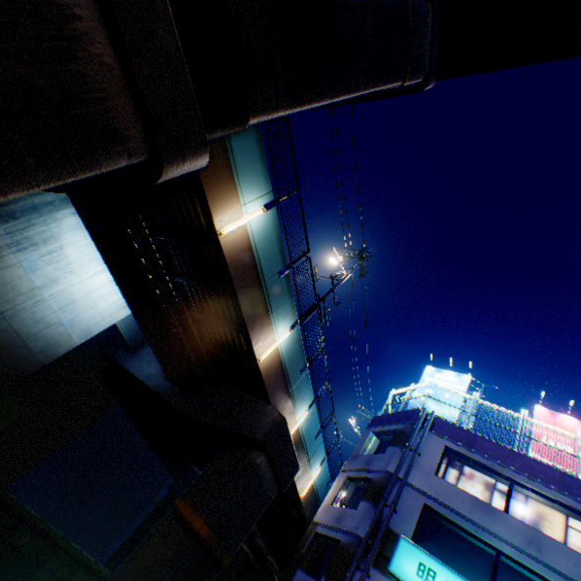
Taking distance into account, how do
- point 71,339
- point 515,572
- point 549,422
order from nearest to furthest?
1. point 515,572
2. point 71,339
3. point 549,422

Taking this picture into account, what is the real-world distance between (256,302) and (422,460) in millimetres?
11405

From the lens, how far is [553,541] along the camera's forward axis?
1179 centimetres

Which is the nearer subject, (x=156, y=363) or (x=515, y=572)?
(x=515, y=572)

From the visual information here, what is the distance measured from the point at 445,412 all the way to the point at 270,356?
12.3 meters

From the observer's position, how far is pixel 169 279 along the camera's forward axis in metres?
11.4

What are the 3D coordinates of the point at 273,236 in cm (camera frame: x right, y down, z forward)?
(-60, -185, 1065)

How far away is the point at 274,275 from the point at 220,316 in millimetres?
2742

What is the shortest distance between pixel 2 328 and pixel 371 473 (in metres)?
17.5

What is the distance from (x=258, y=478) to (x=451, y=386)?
44.5ft

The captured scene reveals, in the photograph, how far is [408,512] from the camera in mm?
13294

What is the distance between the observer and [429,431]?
15969 mm

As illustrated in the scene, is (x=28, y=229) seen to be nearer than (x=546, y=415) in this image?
Yes

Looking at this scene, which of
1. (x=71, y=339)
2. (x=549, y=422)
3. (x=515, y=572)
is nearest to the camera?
(x=515, y=572)

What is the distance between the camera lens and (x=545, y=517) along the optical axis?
12904 mm

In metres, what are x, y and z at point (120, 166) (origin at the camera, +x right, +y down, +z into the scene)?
(-3.30, -2.40, 5.97)

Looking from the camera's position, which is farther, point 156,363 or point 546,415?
point 546,415

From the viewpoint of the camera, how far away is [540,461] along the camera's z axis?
1421 cm

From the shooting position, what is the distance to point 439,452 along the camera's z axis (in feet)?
49.5

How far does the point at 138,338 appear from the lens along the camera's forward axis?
56.3 feet

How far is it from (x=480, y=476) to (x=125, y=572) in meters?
14.5

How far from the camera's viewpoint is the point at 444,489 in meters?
13.8

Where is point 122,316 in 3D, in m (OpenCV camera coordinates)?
(-8.74, 1.34, 16.15)
